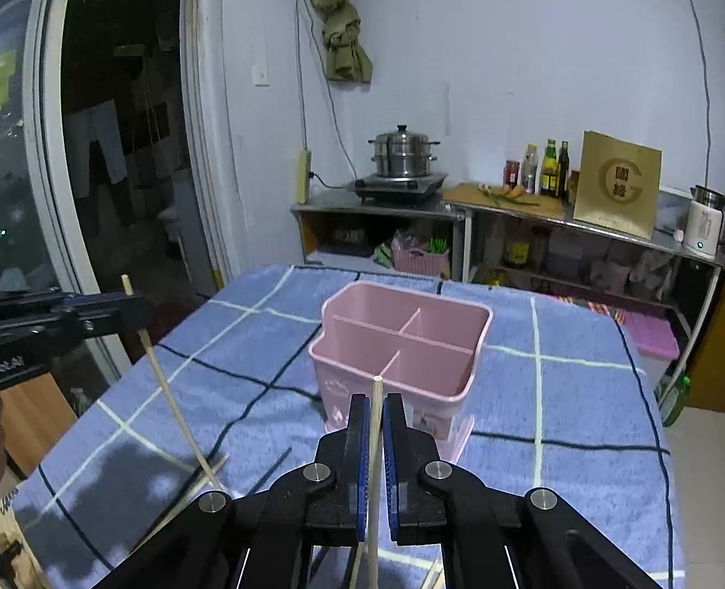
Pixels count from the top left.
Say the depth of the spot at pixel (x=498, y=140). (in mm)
About 1335 mm
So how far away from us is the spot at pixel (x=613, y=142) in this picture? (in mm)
About 756 mm
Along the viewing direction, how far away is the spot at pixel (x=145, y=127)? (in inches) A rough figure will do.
About 91 in
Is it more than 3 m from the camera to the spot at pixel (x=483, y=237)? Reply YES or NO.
NO
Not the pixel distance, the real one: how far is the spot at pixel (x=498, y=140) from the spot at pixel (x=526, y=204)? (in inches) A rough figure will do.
About 19 in
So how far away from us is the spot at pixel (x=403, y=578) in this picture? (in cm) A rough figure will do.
About 20 cm
